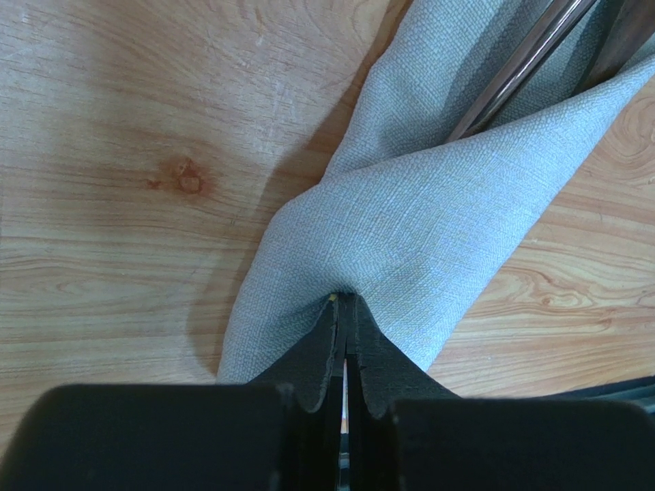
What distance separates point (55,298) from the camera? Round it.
12 cm
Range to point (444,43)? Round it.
12 cm
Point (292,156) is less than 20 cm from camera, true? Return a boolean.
True
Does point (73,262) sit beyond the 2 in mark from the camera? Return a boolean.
True
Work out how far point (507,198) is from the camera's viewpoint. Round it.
14 cm
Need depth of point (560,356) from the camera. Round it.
26 cm
